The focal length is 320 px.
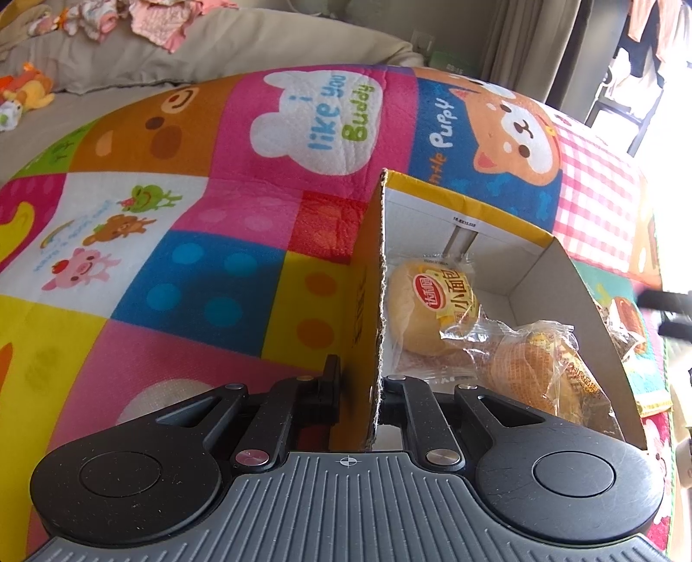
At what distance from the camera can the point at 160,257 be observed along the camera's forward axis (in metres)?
0.206

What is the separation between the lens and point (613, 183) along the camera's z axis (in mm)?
337

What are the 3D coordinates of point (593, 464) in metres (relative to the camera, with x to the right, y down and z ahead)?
(0.054, 0.039, 0.047)

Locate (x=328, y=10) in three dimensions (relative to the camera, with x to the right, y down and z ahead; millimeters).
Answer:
(-66, -864, 733)

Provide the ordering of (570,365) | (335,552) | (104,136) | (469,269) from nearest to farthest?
(335,552), (570,365), (469,269), (104,136)

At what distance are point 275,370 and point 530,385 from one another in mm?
133

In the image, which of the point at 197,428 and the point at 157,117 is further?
the point at 157,117

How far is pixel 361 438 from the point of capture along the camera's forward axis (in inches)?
3.65

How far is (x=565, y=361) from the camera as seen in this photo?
0.429ft

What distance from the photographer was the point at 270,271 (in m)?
0.222

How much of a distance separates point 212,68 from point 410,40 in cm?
67.1

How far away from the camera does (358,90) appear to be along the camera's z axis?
300 millimetres

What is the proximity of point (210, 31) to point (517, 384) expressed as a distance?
1.077m

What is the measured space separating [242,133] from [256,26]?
0.730 m

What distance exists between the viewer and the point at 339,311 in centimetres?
21.5

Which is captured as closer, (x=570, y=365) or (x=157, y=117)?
(x=570, y=365)

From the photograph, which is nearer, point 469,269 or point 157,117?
point 469,269

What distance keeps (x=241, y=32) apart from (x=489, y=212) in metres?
0.924

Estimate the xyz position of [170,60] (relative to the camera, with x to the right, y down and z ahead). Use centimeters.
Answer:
(-55.4, -70.0, 70.0)

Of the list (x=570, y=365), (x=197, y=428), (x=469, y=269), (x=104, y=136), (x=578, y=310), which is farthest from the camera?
(x=104, y=136)

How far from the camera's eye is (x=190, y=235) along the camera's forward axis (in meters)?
0.228

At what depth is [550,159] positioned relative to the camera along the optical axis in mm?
322

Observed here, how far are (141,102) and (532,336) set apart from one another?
0.455 m
